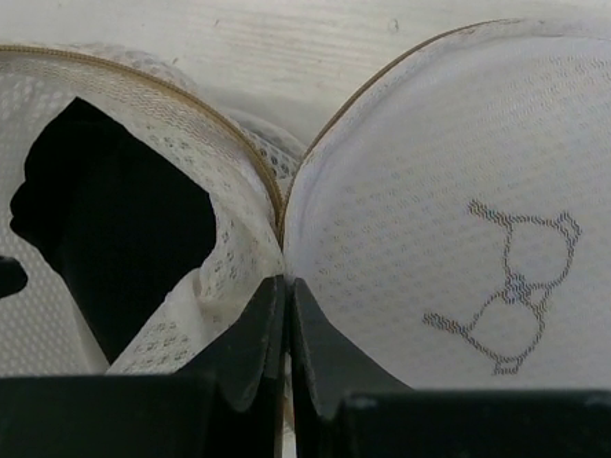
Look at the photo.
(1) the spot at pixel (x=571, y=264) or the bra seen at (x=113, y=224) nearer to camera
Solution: The spot at pixel (x=571, y=264) is nearer the lens.
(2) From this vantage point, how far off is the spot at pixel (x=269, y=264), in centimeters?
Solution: About 14.9 centimeters from the camera.
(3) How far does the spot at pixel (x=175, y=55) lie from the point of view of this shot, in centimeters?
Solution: It's 24.2 centimeters away.
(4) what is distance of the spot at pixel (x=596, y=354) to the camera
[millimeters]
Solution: It's roughly 170 millimeters from the lens.
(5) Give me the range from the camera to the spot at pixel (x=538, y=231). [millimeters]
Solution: Looks like 167 millimeters.
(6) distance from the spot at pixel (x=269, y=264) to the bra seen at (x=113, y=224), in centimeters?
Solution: Around 11.4 centimeters.
